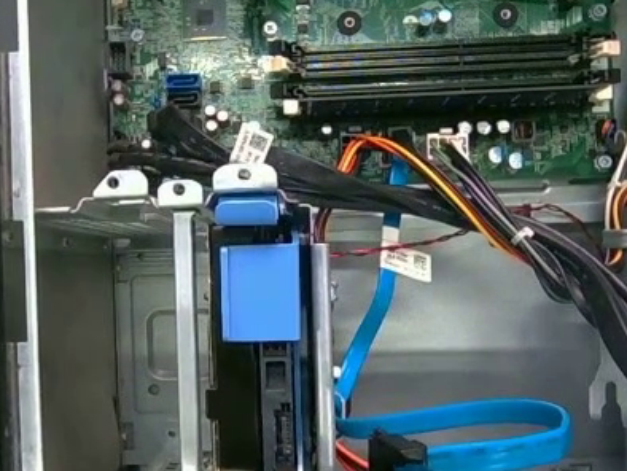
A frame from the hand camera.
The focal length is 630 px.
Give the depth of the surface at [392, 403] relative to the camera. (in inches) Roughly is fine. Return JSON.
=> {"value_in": 13}
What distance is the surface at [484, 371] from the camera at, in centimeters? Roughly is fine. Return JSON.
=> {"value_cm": 33}
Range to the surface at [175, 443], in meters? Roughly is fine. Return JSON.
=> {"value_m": 0.32}
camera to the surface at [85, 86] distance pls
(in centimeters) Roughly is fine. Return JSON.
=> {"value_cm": 27}
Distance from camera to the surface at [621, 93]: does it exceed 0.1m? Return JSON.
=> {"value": true}
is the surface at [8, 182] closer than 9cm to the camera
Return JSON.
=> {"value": false}
